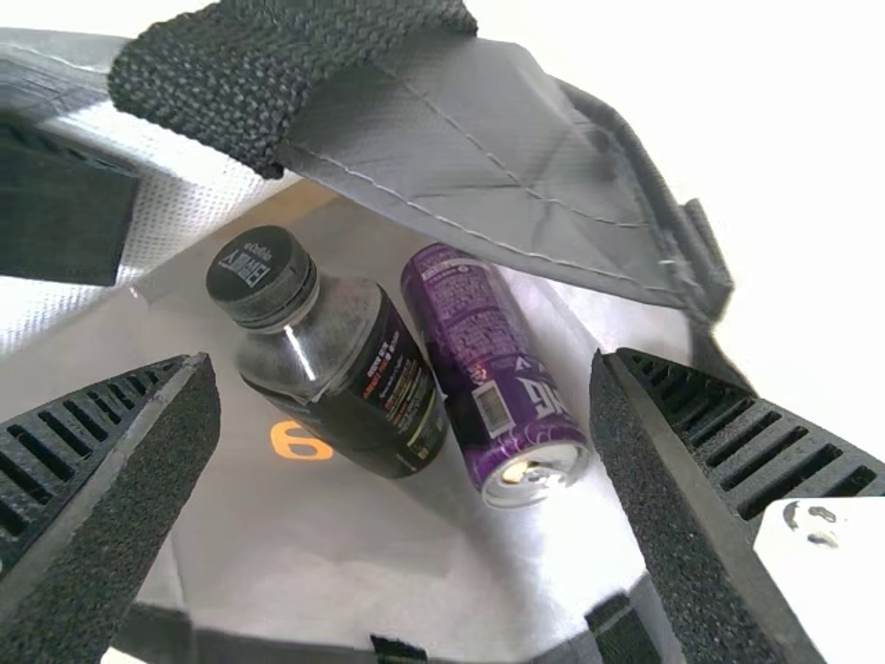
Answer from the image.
### Determine the distance from the bottle at column 325, row 365 to the strap at column 264, row 83.
Options: 10.2 inches | 6.5 inches
6.5 inches

### 2 inches wide hole, the bottle pass or not
Options: No | Yes
No

### I'm about to grab the can. How wide is it?
Options: 1.3 inches | 2.1 inches
2.1 inches

### How long do you think the can is?
Options: 3.5 inches | 2.0 inches | 6.3 inches
6.3 inches

